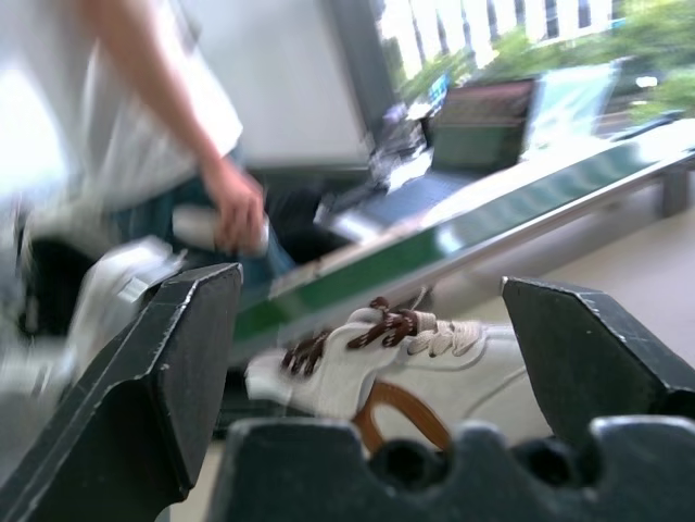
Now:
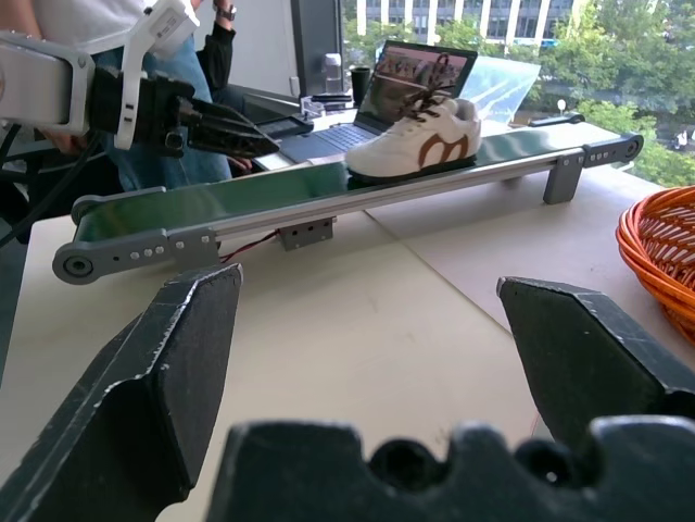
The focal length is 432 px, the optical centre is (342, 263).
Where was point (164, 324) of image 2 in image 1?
on the gripper
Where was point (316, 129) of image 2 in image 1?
[390, 191]
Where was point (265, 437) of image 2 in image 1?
on the gripper
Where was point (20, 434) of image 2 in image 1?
out of view
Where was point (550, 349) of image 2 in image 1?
on the gripper
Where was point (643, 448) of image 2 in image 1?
on the gripper
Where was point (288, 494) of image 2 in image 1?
on the gripper
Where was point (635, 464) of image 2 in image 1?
on the gripper
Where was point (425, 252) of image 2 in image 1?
hidden
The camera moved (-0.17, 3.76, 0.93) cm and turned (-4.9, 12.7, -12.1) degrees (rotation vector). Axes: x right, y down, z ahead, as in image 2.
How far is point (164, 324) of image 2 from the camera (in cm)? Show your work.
Match in image 1: it moves with the camera, so can't triangulate
Estimated depth: about 6.6 cm
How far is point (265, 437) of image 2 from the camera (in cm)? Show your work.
Match in image 1: it moves with the camera, so can't triangulate
Estimated depth: about 4.9 cm
